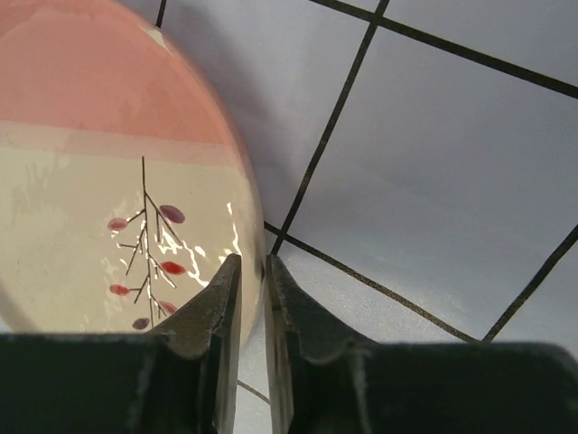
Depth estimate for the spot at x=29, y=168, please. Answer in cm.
The spot at x=29, y=168 sits about 19.1 cm away.
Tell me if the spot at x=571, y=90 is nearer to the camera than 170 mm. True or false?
true
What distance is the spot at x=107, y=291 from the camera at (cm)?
The spot at x=107, y=291 sits about 19.6 cm away.
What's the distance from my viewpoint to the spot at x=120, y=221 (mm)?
Looks like 178 mm.
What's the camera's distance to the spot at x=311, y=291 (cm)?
I'd say 16.0 cm.
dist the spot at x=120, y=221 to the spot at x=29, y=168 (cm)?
~6.3 cm
